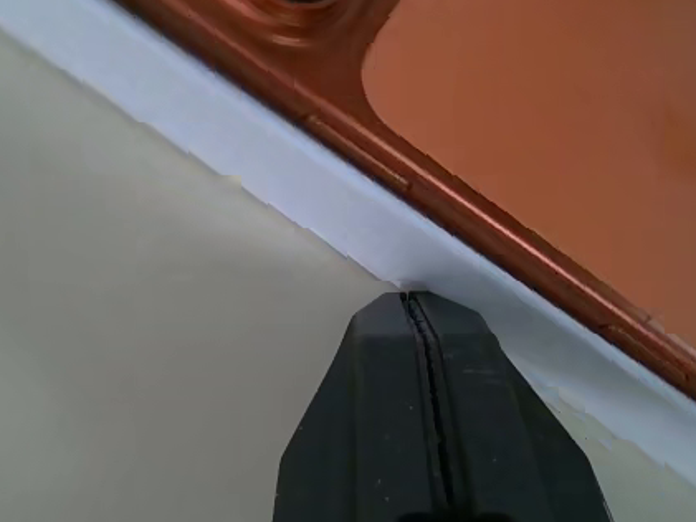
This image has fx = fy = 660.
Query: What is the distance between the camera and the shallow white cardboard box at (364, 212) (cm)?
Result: Roughly 9.0 cm.
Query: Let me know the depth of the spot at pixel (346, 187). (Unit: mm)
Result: About 87 mm.
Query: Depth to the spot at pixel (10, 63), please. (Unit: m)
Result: I'd say 0.091 m.
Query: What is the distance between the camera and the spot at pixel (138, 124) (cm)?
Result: 9.6 cm.
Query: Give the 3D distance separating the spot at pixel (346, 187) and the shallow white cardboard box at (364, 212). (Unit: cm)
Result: Close to 0.5 cm.
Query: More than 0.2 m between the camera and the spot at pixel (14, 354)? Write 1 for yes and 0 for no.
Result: 0
